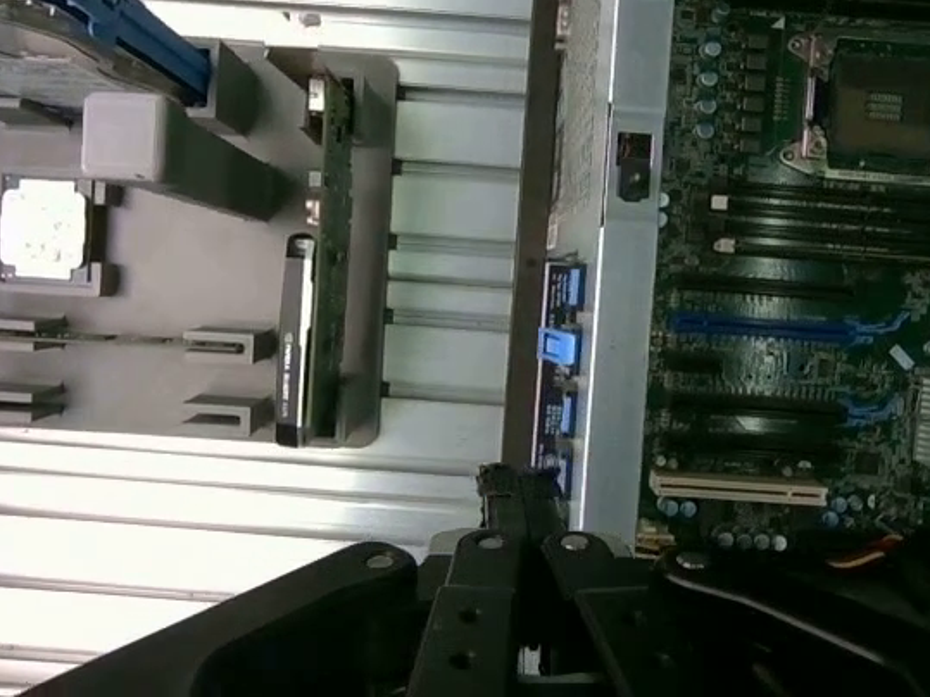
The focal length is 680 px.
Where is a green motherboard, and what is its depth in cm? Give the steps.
Location: (841, 376)
Edge pixels: (836, 529), (867, 21)
Size in pixels = sqrt((867 - 836)**2 + (529 - 21)**2) = 509 px
Actual size ~ 25.7 cm
Depth = focal length * actual size / size in pixels = 680 * 25.7 / 509 = 34.3 cm
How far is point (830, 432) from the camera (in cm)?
34.5
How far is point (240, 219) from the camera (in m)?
0.359
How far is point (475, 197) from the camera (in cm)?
36.2
